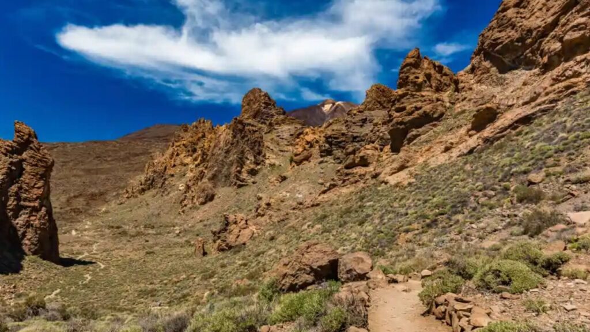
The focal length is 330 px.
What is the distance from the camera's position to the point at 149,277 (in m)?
26.7

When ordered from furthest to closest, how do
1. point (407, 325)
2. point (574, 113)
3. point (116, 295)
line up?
point (116, 295) → point (574, 113) → point (407, 325)

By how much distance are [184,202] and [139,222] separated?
27.7 ft

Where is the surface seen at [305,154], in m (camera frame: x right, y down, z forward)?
(1.57, -1.84, 51.75)

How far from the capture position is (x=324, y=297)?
324 inches

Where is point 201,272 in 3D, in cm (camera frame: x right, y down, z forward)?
(-728, 826, 2586)

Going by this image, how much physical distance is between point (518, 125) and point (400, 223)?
10.8 meters

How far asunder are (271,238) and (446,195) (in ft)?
51.3

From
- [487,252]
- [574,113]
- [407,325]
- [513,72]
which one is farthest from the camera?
[513,72]

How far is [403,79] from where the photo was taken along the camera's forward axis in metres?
36.5

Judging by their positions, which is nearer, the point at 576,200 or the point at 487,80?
the point at 576,200

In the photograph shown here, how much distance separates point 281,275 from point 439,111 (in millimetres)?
25222

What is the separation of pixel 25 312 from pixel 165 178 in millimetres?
66317

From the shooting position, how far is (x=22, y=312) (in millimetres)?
13148

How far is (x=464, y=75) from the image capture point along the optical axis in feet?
117

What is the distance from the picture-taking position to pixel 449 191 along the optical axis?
19.2 m

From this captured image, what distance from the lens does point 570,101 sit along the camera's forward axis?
19672 millimetres

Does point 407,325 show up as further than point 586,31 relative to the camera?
No

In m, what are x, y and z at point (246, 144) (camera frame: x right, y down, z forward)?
(-9.14, -3.95, 62.50)

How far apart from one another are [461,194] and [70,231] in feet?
201

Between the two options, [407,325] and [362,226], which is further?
[362,226]

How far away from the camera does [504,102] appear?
24.4m

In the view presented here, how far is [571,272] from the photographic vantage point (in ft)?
22.4
